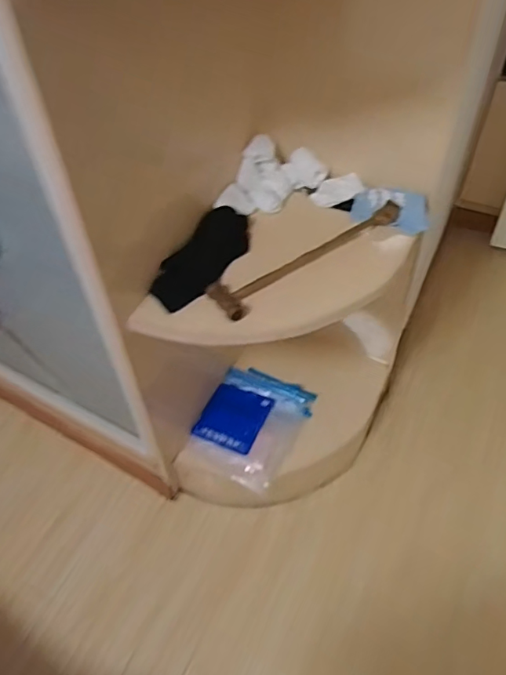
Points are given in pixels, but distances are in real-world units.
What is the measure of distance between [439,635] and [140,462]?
83.5 cm

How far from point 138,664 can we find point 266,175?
1.197m

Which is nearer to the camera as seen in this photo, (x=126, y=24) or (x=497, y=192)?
(x=126, y=24)

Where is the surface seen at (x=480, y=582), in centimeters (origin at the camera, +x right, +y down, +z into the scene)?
(53.1, 56.4, 139.0)

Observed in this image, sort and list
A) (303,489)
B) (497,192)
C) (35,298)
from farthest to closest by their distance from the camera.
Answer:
1. (497,192)
2. (303,489)
3. (35,298)

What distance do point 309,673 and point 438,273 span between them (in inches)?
56.63

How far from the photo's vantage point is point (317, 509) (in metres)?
1.518

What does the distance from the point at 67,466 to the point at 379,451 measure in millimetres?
963

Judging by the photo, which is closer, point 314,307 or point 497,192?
point 314,307

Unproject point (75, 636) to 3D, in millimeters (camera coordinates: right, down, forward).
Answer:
(-453, 738, 1381)

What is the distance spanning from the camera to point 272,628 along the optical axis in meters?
1.359

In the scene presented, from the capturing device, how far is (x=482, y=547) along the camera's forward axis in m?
1.429

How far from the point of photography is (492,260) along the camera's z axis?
2.110m

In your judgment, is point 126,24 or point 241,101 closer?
point 126,24

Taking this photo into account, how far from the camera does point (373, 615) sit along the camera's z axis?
1.376 m

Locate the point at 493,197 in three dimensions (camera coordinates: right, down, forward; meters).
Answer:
(0.899, -0.539, 1.975)

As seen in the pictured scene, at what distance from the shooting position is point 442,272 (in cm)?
212.3

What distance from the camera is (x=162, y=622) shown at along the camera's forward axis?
1.375 metres

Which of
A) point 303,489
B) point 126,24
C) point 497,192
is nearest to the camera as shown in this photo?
point 126,24

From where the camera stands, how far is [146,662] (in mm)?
1330

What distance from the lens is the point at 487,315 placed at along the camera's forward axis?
208.0 cm

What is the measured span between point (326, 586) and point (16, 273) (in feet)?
3.608

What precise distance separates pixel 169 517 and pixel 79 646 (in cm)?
36.2
